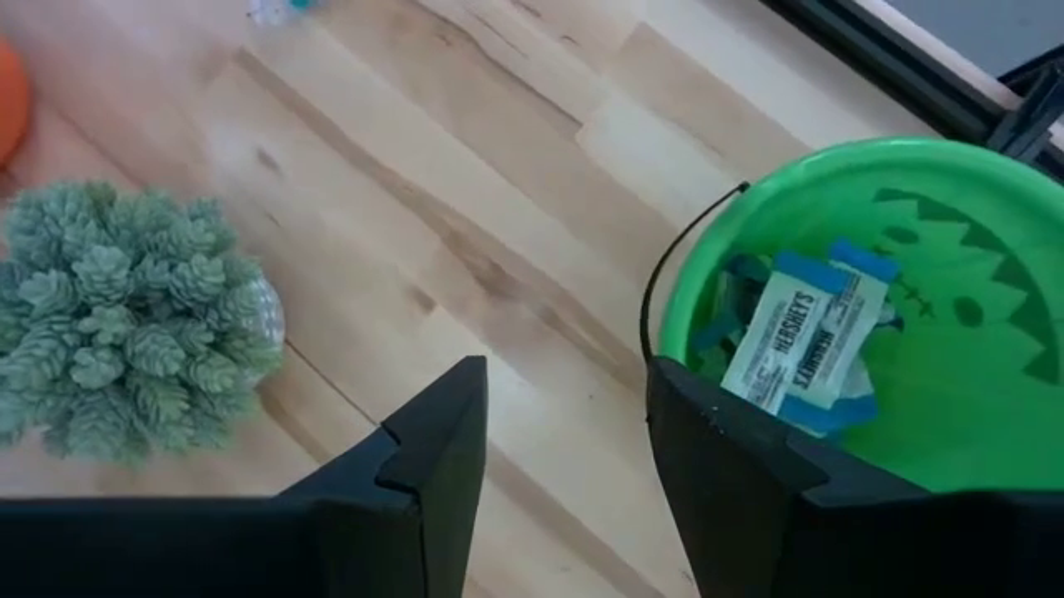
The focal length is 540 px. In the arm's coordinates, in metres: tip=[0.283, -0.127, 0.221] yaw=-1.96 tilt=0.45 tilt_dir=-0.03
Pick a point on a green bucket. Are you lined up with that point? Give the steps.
Green bucket: pixel (940, 205)
Going straight down, the gripper lands at: (610, 350)
Error right in the picture ≈ 0.134 m
Error up in the picture ≈ 0.063 m
Picture right, in the arm's axes = (cos(yaw), sin(yaw)) = (cos(-1.96), sin(-1.96)) = (-0.379, -0.925)
Picture up, in the arm's axes = (-sin(yaw), cos(yaw)) = (0.925, -0.379)
Move = error right × picture right + error up × picture up = 0.134 × (-0.379, -0.925) + 0.063 × (0.925, -0.379) = (0.007, -0.148) m
Target = tip + move = (0.283, -0.127) + (0.007, -0.148) = (0.290, -0.275) m
Distance to move = √(0.007² + (-0.148)²) = 0.148 m
Lined up (within 0.02 m)? 0.148 ≥ 0.02, so no
